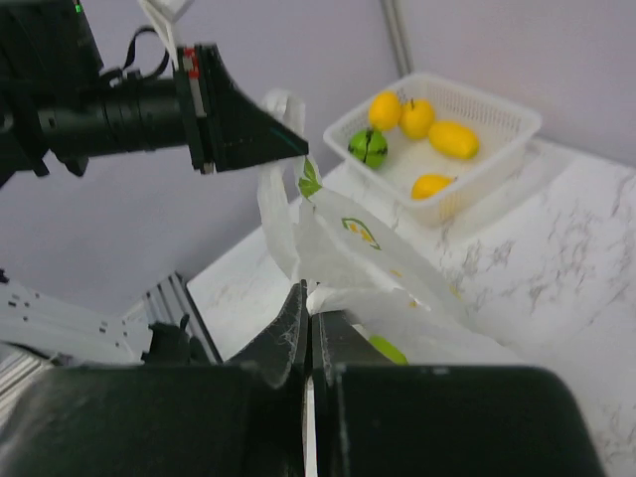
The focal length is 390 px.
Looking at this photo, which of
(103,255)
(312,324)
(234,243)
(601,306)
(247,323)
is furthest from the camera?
(234,243)

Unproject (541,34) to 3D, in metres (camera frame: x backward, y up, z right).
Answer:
(-0.625, 0.334, 0.366)

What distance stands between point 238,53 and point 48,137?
52.5cm

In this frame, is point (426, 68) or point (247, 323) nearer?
point (247, 323)

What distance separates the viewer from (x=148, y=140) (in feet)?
0.966

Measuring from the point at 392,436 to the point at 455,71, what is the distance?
861 millimetres

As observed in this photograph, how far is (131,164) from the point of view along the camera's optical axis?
736mm

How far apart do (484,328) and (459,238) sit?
0.514ft

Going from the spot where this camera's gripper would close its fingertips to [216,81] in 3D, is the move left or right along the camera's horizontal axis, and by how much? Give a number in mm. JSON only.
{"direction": "left", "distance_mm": 74}

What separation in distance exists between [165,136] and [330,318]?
24.3 cm

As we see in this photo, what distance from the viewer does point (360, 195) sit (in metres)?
0.770

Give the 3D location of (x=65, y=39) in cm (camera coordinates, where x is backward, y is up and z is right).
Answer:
(-25.4, 13.3, -16.6)

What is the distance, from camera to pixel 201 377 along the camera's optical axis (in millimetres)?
33

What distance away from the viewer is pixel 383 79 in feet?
3.019

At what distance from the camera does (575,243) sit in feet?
1.758

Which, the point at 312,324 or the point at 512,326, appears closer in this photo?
the point at 312,324

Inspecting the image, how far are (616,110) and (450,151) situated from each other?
253 millimetres

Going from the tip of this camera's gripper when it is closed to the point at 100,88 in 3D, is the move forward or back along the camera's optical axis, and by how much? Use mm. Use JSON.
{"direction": "forward", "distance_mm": 133}

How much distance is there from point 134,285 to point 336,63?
66.5 cm

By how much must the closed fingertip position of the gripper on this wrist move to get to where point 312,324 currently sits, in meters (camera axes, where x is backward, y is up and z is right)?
(0.044, -0.002, 0.001)

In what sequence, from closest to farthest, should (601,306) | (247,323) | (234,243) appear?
(601,306) < (247,323) < (234,243)

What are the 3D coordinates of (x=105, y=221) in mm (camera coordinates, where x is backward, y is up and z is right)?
(-765, 37, -417)

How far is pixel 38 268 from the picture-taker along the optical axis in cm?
74.4

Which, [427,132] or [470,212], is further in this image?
[427,132]

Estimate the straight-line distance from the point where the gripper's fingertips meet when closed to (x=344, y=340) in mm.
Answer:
58

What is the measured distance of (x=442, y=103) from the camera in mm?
785

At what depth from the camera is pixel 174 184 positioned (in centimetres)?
79.8
